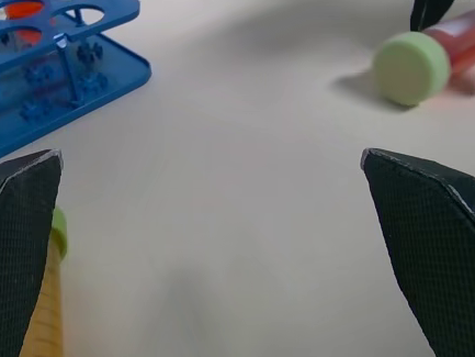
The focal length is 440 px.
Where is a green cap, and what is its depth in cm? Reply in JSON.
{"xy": [411, 64], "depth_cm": 20.0}
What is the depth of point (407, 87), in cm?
20.7
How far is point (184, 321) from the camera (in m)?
0.134
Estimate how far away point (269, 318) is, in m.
0.132
